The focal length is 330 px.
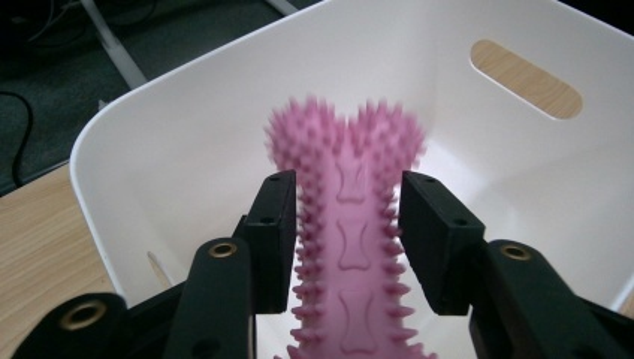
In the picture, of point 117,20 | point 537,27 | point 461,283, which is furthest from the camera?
point 117,20

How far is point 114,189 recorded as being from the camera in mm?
147

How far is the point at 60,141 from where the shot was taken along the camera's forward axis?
3.762 ft

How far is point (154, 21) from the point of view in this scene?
4.995ft

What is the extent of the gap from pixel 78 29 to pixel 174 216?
1.774 m

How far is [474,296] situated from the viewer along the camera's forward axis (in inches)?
2.83

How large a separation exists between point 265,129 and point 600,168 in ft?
0.704

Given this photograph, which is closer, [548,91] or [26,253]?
[26,253]

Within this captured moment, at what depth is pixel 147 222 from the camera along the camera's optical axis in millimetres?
172

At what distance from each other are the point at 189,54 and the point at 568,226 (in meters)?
1.500

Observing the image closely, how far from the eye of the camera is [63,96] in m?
1.257

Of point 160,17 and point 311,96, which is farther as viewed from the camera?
point 160,17

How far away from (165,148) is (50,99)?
1466 mm

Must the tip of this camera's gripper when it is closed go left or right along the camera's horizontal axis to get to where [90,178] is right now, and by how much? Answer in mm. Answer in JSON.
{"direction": "left", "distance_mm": 101}

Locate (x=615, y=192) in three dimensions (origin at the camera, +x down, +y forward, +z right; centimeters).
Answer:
(0.7, 19.0, 17.5)

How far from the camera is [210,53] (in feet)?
0.527

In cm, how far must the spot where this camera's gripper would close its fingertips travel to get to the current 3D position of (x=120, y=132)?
10.8

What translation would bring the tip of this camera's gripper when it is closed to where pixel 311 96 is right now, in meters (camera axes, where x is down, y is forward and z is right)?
(-0.066, 0.115, -0.013)

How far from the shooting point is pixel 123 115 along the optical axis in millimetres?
145

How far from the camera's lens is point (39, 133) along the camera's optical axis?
3.805ft

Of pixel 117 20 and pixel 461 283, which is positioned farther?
pixel 117 20

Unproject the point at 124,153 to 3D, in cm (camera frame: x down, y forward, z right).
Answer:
(-1.3, 15.3, -9.1)

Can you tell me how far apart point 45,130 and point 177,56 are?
56.9 centimetres

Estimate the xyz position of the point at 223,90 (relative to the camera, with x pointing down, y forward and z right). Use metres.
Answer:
(-0.049, 0.177, -0.051)

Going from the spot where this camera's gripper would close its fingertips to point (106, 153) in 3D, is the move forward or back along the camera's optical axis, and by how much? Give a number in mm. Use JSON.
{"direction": "forward", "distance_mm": 29}

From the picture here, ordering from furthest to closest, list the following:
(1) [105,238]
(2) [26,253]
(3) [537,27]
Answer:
1. (2) [26,253]
2. (3) [537,27]
3. (1) [105,238]

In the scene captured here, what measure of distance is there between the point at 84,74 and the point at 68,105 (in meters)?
0.173
